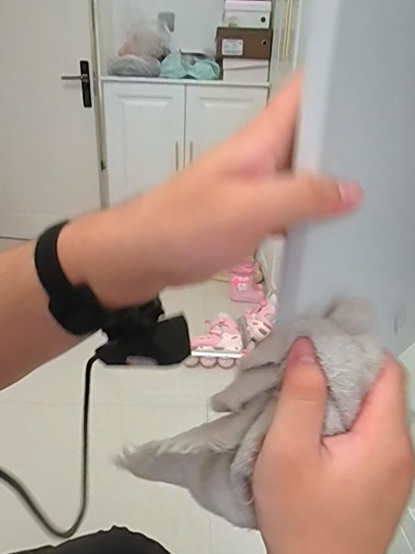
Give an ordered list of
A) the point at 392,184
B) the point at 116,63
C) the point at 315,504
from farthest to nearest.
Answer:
the point at 116,63 → the point at 392,184 → the point at 315,504

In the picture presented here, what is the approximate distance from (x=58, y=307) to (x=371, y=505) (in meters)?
0.20

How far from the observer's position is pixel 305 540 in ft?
0.65

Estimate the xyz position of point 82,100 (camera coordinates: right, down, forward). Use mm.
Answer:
(-665, -938, 2200)

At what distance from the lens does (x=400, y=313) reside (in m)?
0.55

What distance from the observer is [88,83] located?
2.14 meters

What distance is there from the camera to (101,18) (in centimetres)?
247.0

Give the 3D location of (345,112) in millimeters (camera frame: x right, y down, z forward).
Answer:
(173, -206, 518)

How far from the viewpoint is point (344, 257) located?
57.6 centimetres

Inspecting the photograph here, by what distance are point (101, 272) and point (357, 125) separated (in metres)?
0.43

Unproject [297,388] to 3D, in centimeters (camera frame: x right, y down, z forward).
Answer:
(4.6, 5.7, 21.3)

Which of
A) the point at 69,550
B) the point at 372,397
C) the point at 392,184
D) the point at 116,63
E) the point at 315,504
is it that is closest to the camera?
the point at 315,504

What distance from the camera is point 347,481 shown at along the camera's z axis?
0.20 m

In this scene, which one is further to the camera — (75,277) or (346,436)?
(75,277)

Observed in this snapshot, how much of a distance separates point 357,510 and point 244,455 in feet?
0.21

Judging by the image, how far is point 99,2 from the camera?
7.896 ft

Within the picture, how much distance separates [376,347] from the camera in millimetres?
228

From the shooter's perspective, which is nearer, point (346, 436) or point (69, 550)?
point (346, 436)

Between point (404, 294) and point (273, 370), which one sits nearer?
point (273, 370)

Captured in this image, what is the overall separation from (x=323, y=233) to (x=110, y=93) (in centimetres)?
173.2

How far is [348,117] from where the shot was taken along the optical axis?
0.52 meters

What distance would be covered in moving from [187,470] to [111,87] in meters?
1.98

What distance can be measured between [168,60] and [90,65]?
40.1 centimetres
